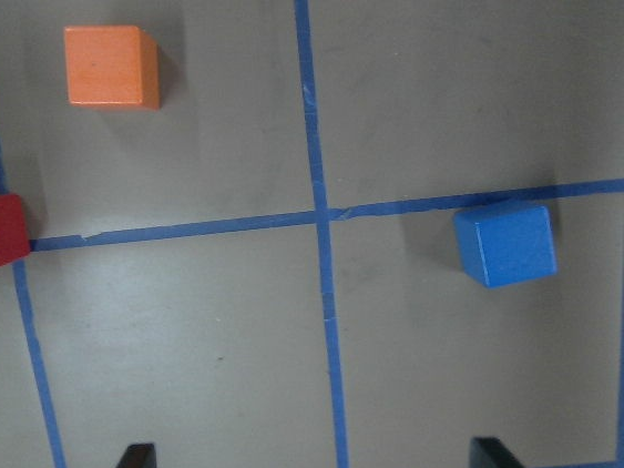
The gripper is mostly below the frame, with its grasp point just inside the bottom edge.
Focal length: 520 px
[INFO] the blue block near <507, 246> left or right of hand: right
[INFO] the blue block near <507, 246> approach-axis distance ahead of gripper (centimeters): 20
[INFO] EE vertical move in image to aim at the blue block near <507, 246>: up
